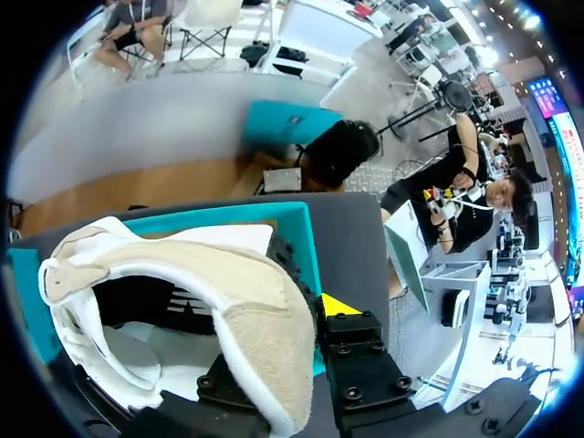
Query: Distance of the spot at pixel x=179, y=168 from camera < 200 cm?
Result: yes
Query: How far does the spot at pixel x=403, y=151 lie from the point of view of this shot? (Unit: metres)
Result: 1.953 m
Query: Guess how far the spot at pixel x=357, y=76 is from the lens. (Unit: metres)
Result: 1.817 m
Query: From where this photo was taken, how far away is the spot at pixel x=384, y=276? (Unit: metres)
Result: 0.533 m
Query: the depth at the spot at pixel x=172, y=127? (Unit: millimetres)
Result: 593 mm
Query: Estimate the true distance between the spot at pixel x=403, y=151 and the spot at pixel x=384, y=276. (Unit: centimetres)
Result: 198.6 cm
